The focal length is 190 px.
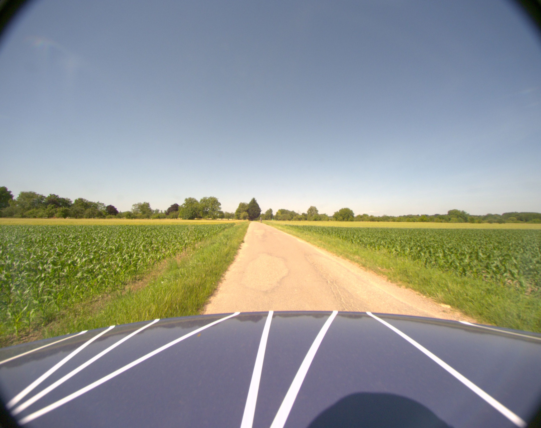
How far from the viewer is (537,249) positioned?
425 inches

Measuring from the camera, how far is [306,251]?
8.74m

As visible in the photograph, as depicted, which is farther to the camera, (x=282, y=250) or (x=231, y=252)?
(x=282, y=250)

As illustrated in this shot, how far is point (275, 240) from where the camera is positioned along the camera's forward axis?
40.2 feet

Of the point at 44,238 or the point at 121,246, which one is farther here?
the point at 44,238

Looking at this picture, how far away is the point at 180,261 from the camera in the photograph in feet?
22.2

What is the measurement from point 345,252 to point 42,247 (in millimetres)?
13667

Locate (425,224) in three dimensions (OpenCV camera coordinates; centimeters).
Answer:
(3869, 219, 4766)

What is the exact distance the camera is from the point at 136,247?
8.24 m

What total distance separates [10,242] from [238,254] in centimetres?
1288

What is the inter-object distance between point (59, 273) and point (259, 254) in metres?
5.96

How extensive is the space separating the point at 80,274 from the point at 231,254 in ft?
14.0

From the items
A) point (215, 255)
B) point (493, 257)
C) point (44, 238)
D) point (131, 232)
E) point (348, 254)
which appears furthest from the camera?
point (131, 232)

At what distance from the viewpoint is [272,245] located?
32.4ft

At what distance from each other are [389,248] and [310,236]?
4726 millimetres

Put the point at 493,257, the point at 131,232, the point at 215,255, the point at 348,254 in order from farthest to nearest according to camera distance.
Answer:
the point at 131,232
the point at 493,257
the point at 348,254
the point at 215,255

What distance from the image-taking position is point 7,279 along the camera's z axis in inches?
189

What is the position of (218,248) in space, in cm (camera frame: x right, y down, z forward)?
(-193, 119, 696)

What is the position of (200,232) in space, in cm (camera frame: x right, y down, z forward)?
(-618, 143, 1655)

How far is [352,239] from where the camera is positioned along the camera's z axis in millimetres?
12444

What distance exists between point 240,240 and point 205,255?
4757mm

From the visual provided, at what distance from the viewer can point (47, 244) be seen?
1101cm
